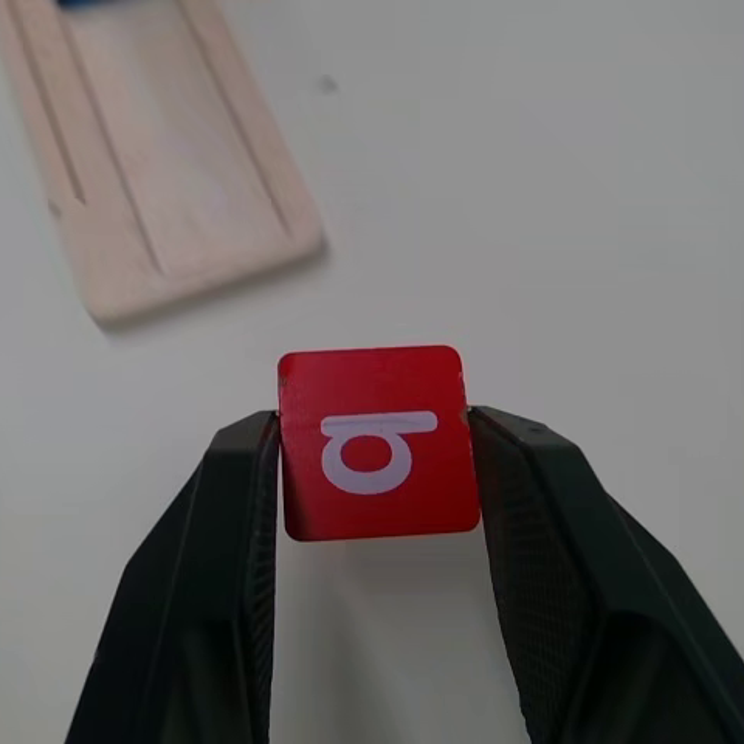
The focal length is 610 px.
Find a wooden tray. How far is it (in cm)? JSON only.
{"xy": [177, 192], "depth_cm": 15.2}
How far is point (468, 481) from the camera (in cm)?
9.4
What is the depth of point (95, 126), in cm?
15.5
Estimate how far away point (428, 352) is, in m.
0.102
